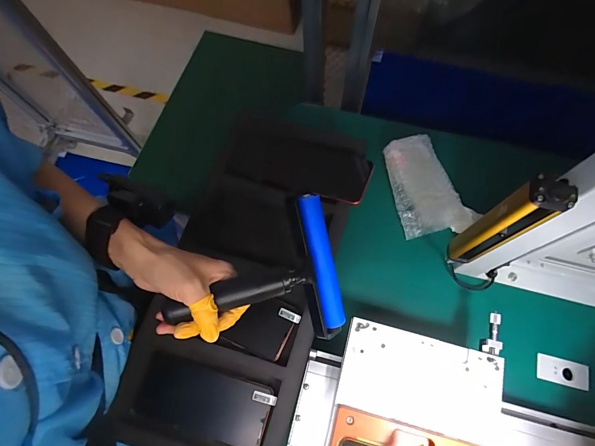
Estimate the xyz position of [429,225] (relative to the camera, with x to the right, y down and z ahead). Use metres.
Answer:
(0.231, 0.004, 0.579)

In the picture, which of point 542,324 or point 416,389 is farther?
point 542,324

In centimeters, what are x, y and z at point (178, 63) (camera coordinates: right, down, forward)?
(-55.8, -74.7, 163.9)

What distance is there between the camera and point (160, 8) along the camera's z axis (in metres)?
1.474

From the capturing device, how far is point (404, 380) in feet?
1.354

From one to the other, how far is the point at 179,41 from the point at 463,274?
1.562m

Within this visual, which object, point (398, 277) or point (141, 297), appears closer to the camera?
point (141, 297)

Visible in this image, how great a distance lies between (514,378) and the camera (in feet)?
1.641

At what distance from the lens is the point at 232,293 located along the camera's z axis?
0.330 metres

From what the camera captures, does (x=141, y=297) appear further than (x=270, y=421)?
Yes

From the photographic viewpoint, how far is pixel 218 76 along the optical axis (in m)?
1.100

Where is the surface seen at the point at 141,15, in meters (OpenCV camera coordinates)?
(-0.670, -0.895, 1.516)

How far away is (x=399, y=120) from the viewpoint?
0.671 m

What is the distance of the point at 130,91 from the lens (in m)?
1.477

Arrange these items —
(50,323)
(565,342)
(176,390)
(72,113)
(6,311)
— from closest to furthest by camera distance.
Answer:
(6,311), (50,323), (176,390), (565,342), (72,113)

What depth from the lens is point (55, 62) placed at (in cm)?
92.1

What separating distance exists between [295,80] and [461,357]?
896 millimetres

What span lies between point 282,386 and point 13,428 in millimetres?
269

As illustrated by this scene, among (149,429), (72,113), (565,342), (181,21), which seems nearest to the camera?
(149,429)

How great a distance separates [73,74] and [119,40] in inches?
31.54

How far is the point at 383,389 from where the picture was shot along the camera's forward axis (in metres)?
0.409

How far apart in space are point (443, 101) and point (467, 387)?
583 mm

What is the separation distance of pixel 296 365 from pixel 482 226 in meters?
0.275
